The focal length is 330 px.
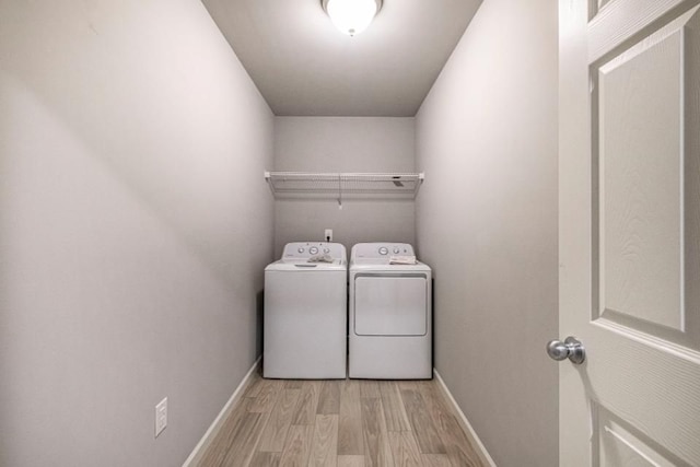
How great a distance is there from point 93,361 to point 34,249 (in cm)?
38

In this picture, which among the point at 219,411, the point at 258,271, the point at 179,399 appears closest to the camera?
the point at 179,399

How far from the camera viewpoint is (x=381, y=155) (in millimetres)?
3348

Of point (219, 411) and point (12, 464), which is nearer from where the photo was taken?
point (12, 464)

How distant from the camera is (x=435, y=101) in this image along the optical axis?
2547 mm

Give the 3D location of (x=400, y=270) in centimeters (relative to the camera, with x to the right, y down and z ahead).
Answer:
(39, 29, 254)

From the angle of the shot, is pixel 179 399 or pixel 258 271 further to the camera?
pixel 258 271

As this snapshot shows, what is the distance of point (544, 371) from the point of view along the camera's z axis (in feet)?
3.71

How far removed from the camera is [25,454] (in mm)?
759

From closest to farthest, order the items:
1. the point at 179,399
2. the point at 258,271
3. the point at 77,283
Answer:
the point at 77,283
the point at 179,399
the point at 258,271

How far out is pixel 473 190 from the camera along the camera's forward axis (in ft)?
5.93

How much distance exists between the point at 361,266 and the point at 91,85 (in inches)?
79.2

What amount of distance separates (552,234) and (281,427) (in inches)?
69.3

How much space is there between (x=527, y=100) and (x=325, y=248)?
216 centimetres

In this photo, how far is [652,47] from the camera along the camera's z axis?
22.1 inches

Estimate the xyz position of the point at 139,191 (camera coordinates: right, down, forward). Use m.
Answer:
(-0.75, -0.15, 1.17)

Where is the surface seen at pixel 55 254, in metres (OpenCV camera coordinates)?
(-0.74, 0.05, 0.83)

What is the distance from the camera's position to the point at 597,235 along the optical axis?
685 millimetres

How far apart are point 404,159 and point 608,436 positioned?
293 centimetres

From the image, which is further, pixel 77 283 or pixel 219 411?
pixel 219 411

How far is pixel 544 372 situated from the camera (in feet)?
3.71

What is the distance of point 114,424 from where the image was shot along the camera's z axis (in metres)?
1.04

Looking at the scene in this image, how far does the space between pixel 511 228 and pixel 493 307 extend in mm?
406
